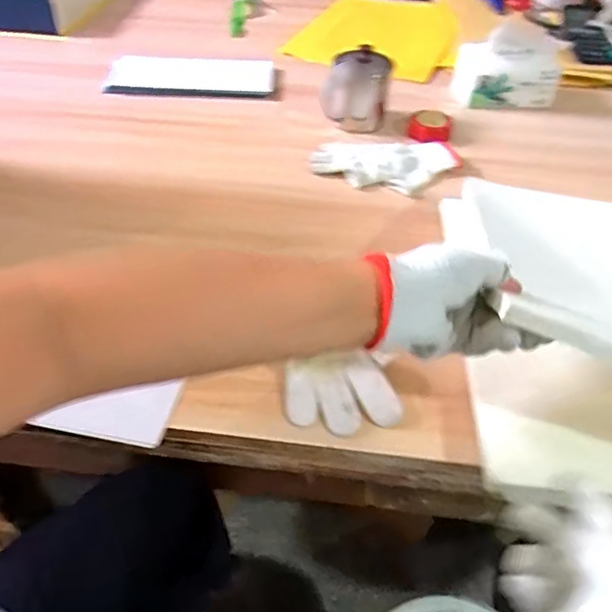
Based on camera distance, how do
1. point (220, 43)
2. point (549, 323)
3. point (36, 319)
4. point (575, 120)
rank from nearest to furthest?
point (36, 319), point (549, 323), point (575, 120), point (220, 43)

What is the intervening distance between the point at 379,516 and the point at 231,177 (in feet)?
2.652

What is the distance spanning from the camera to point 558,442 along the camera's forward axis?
420 mm

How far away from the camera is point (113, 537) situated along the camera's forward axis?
1.917 ft

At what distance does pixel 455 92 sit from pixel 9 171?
0.688m

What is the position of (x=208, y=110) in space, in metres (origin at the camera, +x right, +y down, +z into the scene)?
(-0.157, -0.314, 0.864)

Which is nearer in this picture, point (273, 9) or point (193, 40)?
point (193, 40)

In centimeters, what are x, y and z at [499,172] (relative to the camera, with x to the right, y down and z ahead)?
(27.4, -18.9, 76.4)

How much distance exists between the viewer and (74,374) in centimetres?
28.4

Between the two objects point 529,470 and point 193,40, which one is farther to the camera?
point 193,40

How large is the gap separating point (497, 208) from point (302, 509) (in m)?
0.883

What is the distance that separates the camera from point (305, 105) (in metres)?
0.885

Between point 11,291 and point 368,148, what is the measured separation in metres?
0.587

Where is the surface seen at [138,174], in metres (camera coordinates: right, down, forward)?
(-0.224, -0.176, 0.721)

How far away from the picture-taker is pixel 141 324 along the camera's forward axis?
0.970 ft

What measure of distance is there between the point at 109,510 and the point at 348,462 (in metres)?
0.282

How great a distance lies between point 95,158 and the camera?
0.753 meters

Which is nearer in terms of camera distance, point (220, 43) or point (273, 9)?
point (220, 43)

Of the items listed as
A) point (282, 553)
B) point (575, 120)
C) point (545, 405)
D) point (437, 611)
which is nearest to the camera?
point (545, 405)

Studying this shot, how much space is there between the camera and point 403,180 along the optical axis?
2.370 ft

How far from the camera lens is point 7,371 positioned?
0.863 feet

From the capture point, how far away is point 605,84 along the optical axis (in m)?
0.939

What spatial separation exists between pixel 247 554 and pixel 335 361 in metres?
0.844
